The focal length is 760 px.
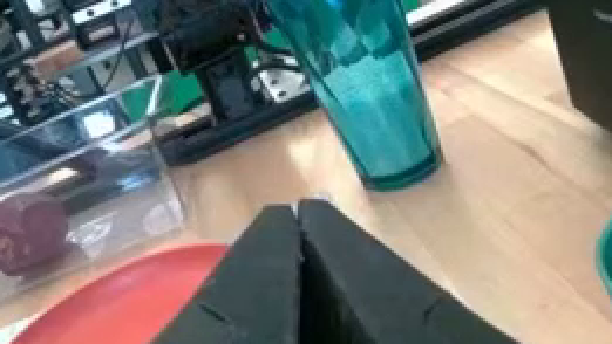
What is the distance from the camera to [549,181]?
484mm

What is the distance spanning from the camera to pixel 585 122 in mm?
535

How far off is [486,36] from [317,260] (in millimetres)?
719

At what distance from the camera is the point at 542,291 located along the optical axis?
394 millimetres

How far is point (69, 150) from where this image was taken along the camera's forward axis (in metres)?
0.726

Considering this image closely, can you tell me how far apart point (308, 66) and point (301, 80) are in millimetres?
263

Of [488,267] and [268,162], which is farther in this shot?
[268,162]

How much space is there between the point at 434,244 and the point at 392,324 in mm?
402

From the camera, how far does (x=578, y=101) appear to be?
504 millimetres

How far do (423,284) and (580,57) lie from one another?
0.427 metres

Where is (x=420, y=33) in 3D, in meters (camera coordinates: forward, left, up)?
(0.824, -0.120, 0.149)

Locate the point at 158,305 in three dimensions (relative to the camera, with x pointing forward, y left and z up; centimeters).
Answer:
(47.9, 9.4, -8.4)

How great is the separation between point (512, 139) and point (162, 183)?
270 mm

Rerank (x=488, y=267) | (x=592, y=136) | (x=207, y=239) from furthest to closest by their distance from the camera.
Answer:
1. (x=207, y=239)
2. (x=592, y=136)
3. (x=488, y=267)

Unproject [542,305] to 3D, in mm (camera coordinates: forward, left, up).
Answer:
(385, -111, -63)

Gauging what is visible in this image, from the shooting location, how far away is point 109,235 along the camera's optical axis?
0.631 meters

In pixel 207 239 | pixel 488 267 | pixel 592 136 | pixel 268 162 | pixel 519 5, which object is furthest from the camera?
pixel 519 5

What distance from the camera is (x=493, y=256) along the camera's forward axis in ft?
1.434

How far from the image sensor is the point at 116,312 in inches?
19.35

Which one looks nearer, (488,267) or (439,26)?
(488,267)

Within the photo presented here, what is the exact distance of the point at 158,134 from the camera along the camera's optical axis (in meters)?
0.644

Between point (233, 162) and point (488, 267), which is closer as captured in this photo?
point (488, 267)

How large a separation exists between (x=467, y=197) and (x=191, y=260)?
183 millimetres
